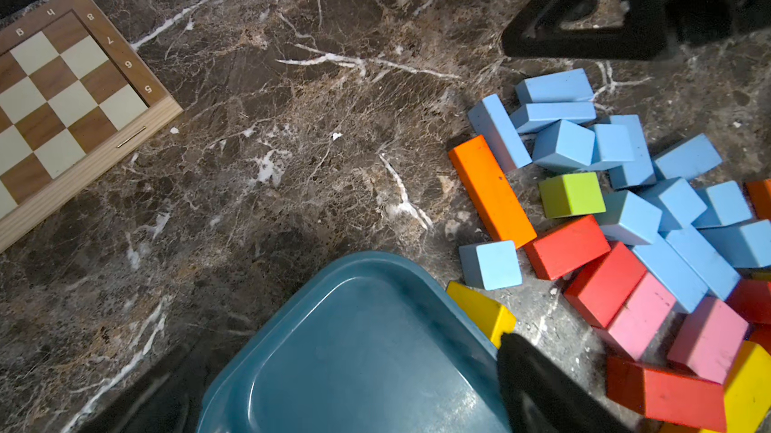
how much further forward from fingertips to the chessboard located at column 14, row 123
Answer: Roughly 148 millimeters
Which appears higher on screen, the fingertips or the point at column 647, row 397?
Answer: The fingertips
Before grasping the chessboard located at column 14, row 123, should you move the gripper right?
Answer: No
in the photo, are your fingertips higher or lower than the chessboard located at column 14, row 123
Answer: Lower
